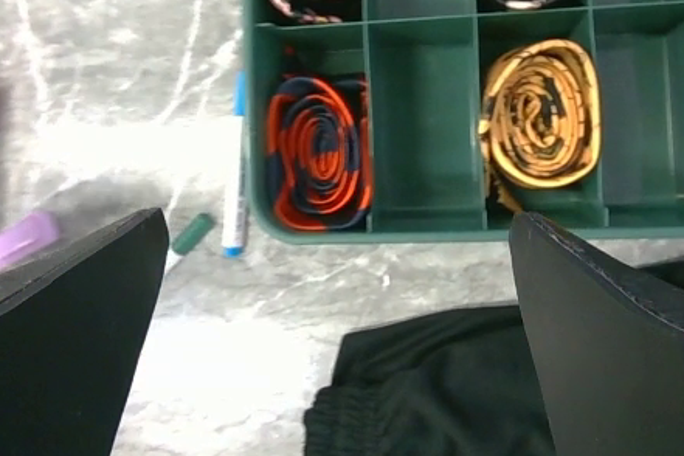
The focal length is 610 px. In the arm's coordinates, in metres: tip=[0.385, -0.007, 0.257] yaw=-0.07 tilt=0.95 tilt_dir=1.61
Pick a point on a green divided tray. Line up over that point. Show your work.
Green divided tray: pixel (422, 34)
Going straight down, the gripper lands at: (413, 203)
Error right in the image ≈ 0.008 m
Error up in the image ≈ 0.101 m
Image right, in the arm's axes = (cos(yaw), sin(yaw)) = (cos(-0.07), sin(-0.07)) = (0.998, -0.070)
Image up, in the arm's axes = (-sin(yaw), cos(yaw)) = (0.070, 0.998)
Move = error right · image right + error up · image up = 0.008 · (0.998, -0.070) + 0.101 · (0.070, 0.998) = (0.015, 0.100) m
Goal = tip + move = (0.385, -0.007) + (0.015, 0.100) = (0.400, 0.093) m
Distance to move = √(0.015² + 0.100²) = 0.101 m
Lined up to begin with (within 0.02 m)? 0.101 ≥ 0.02, so no
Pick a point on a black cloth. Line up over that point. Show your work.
Black cloth: pixel (428, 431)
Going straight down, the gripper lands at: (413, 203)
Error right in the image ≈ 0.010 m
Error up in the image ≈ -0.131 m
Image right, in the arm's axes = (cos(yaw), sin(yaw)) = (cos(-0.07), sin(-0.07)) = (0.998, -0.070)
Image up, in the arm's axes = (-sin(yaw), cos(yaw)) = (0.070, 0.998)
Move = error right · image right + error up · image up = 0.010 · (0.998, -0.070) + (-0.131) · (0.070, 0.998) = (0.001, -0.131) m
Goal = tip + move = (0.385, -0.007) + (0.001, -0.131) = (0.386, -0.138) m
Distance to move = √(0.001² + (-0.131)²) = 0.131 m
Lined up to begin with (within 0.02 m)? 0.131 ≥ 0.02, so no
